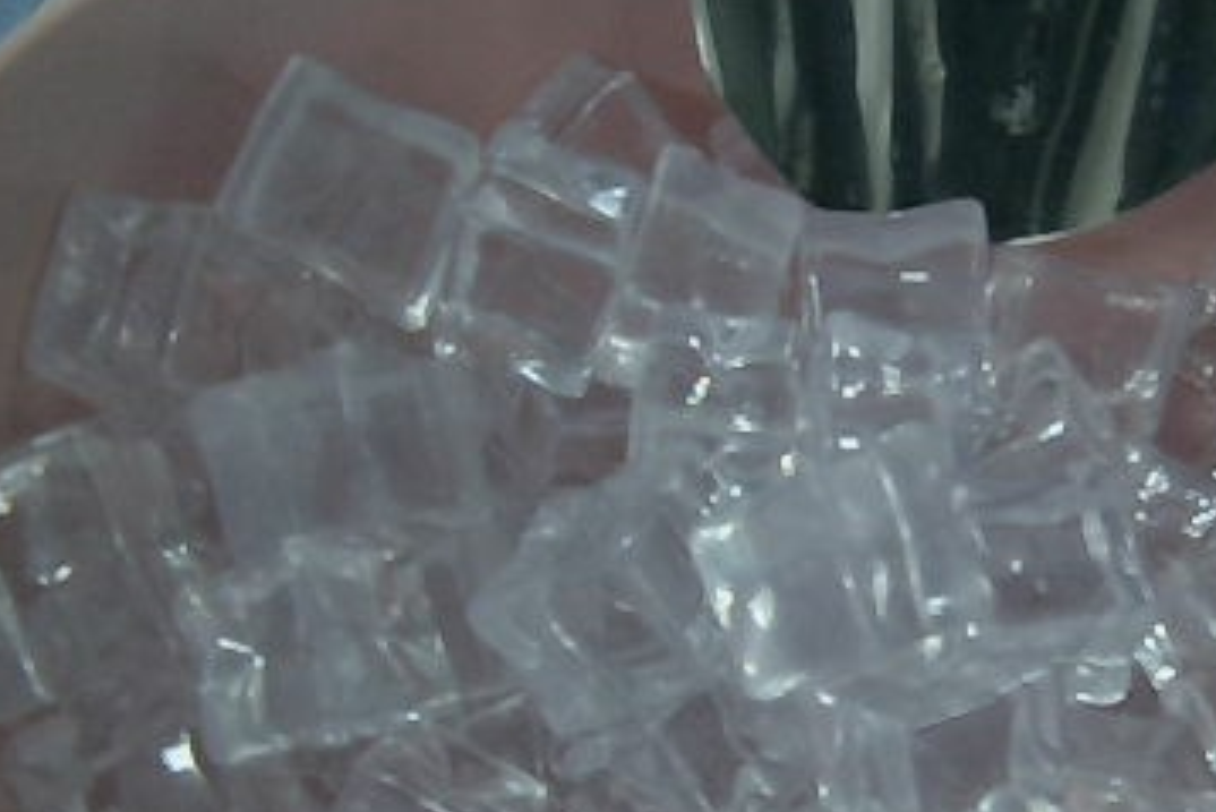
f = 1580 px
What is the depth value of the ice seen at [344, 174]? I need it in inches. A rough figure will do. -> Roughly 8 in.
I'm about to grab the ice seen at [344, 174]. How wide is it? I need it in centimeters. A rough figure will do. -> Probably around 3 cm.
